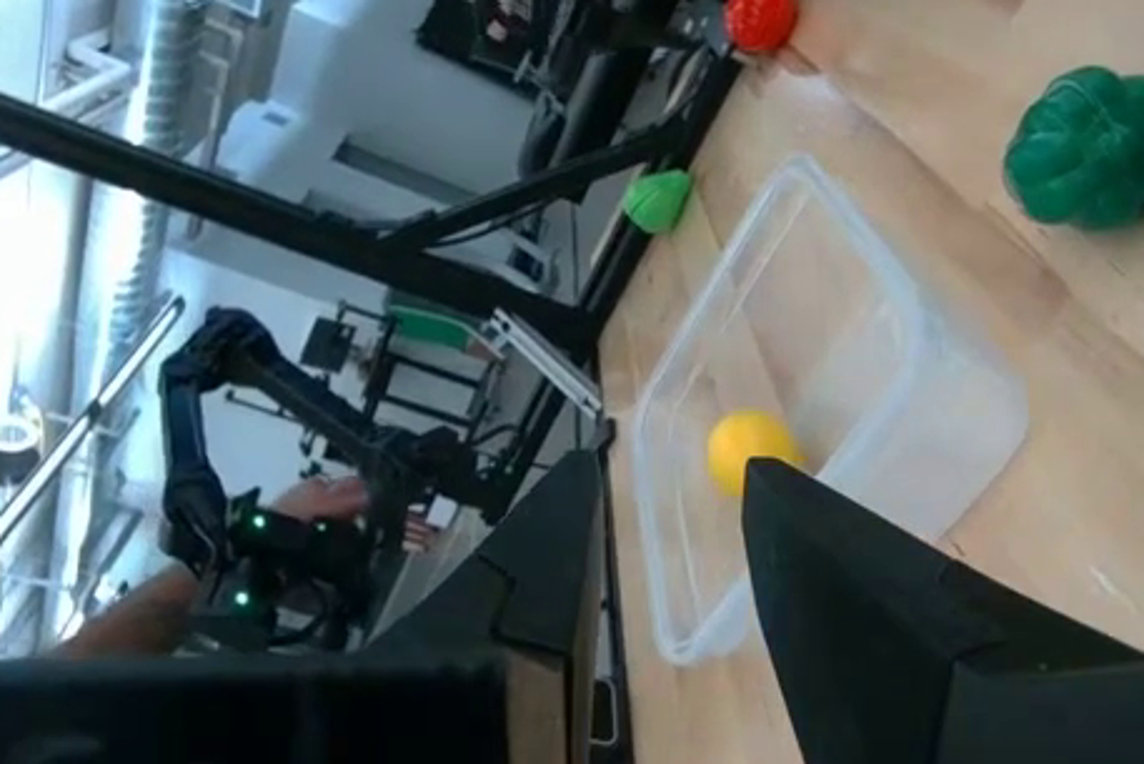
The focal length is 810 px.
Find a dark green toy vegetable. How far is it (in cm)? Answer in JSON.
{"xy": [1092, 154], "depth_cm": 24.1}
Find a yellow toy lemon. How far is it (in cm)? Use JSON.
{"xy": [752, 434], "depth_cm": 37.8}
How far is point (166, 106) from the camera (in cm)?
415.3
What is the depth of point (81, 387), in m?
4.22
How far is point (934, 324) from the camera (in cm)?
24.1
